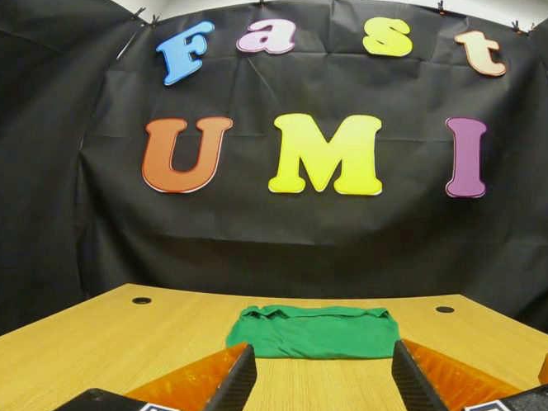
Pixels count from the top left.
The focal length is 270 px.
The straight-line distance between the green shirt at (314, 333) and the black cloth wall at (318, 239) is 0.320 m.
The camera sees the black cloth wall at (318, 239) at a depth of 0.732 m.
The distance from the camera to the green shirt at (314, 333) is 0.475 m.
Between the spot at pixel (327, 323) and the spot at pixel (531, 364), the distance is 0.439 m.
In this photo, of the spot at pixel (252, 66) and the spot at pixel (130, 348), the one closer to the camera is the spot at pixel (130, 348).
